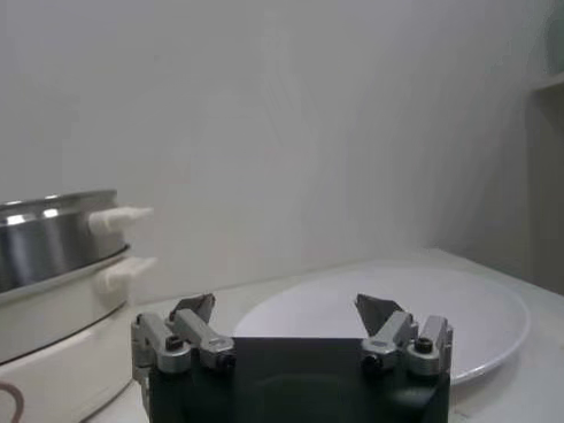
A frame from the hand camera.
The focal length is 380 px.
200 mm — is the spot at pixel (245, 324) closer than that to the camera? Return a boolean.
False
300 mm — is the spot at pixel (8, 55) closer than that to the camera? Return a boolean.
False
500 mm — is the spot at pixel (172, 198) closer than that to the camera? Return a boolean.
False
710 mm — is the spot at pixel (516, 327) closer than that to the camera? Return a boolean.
True
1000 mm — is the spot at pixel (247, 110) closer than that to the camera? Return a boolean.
True
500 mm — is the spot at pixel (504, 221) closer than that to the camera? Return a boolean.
False
